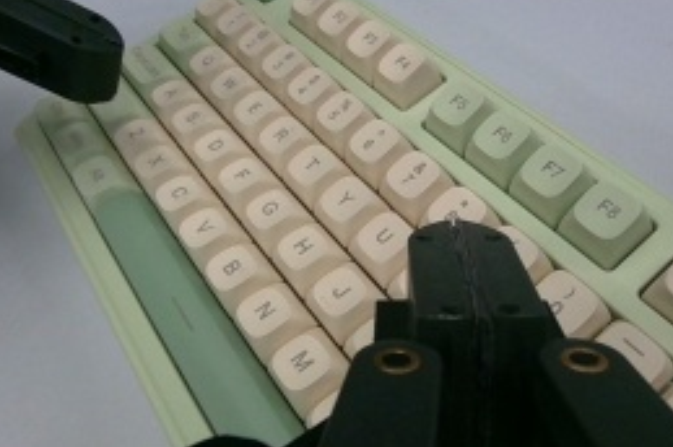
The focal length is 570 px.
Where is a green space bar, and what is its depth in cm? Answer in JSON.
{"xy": [245, 409], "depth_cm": 13.9}
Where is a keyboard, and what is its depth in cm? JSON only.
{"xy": [297, 133], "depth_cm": 18.7}
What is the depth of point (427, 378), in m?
0.067
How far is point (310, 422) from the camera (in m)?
0.134
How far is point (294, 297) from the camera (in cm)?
15.8
